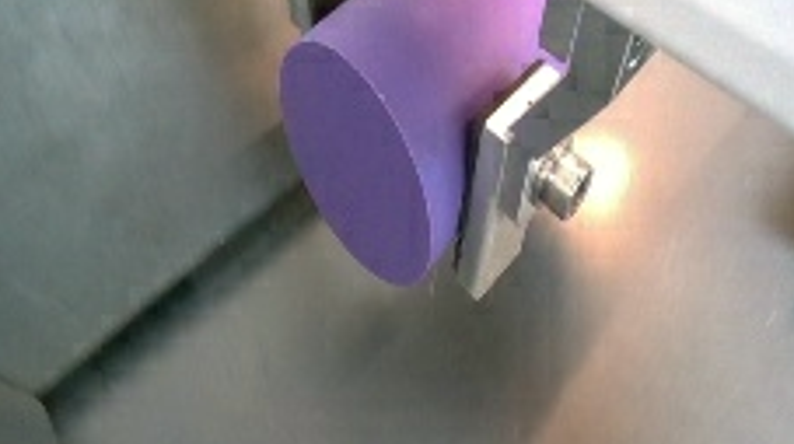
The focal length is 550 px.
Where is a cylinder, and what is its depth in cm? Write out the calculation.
Pixel: (383, 99)
Opposite edges: (297, 42), (472, 123)
Size in pixels = sqrt((472 - 297)**2 + (123 - 42)**2) = 193 px
Real size ~ 4.2 cm
Distance = focal length * real size / size in pixels = 550 * 4.2 / 193 = 12.0 cm
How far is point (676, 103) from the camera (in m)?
0.213
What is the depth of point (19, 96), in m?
0.160
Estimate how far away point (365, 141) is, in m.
0.127
